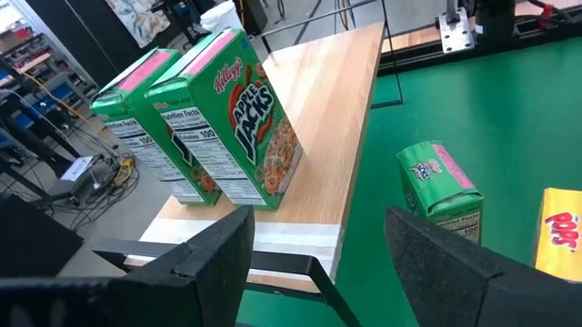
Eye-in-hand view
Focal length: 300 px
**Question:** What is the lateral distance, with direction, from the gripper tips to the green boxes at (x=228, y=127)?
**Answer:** Looks like 5.3 cm left.

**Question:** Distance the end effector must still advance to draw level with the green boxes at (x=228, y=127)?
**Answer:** Around 9.4 cm to go.

